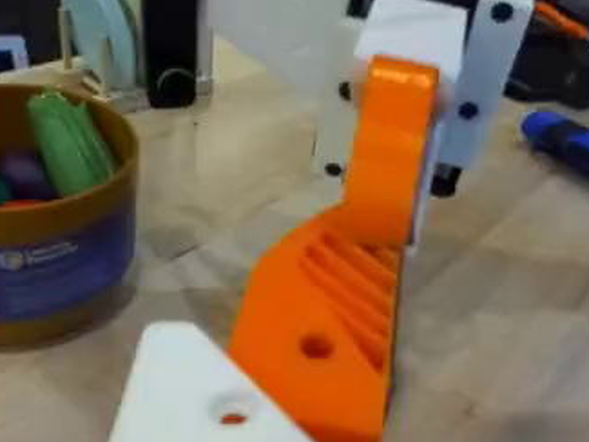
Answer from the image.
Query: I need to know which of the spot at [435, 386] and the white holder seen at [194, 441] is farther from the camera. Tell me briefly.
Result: I think the spot at [435, 386].
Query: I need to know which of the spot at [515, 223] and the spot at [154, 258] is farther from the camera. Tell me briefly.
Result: I think the spot at [515, 223].
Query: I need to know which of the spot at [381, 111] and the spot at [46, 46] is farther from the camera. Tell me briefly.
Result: I think the spot at [46, 46].
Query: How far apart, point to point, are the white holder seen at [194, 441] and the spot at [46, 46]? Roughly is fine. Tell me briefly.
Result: 1.73 m
